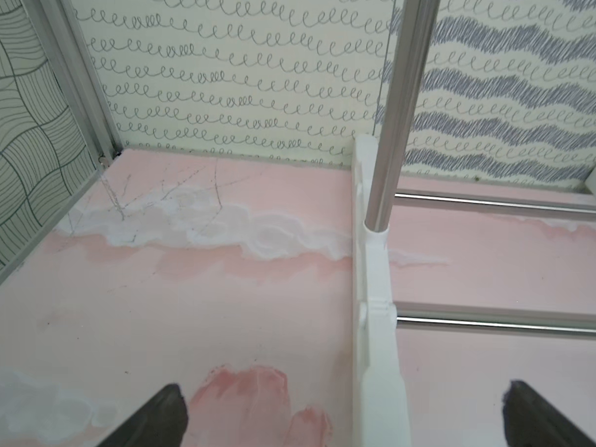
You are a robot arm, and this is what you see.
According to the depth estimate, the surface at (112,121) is 20.5in from the camera.
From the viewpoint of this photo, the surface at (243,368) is 11.1in away.
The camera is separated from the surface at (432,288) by 13.0in.
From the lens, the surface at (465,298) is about 12.7in away.
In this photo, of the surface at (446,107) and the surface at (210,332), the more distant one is the surface at (446,107).
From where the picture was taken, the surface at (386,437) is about 7.9in away.
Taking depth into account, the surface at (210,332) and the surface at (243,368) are 1.8in apart.
